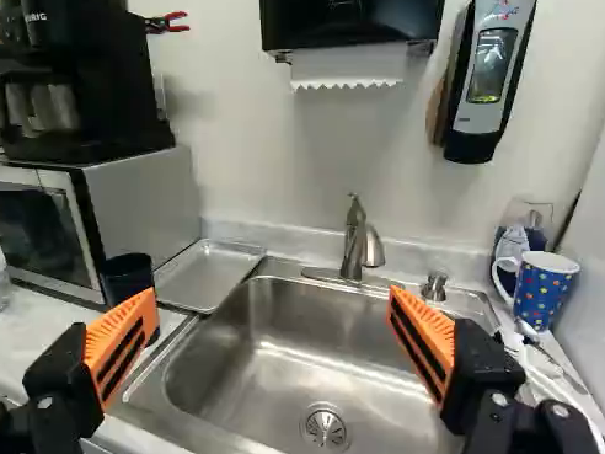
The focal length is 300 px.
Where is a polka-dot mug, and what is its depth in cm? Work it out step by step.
Position in the image: (546, 274)
Endpoints: (514, 313), (544, 252)
Apparent size = √((544 - 514)² + (313 - 252)²) = 68 px
Actual size ≈ 13.6 cm
Depth = focal length × actual size / apparent size = 300 × 13.6 / 68 = 60.0 cm
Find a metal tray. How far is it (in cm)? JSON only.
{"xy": [197, 281], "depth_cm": 78.1}
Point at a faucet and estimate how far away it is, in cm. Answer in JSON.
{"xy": [369, 240], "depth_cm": 53.7}
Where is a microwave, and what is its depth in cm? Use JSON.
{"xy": [63, 219], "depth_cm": 59.4}
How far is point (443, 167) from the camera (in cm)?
70.5
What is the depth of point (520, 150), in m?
0.63
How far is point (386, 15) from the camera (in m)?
0.46
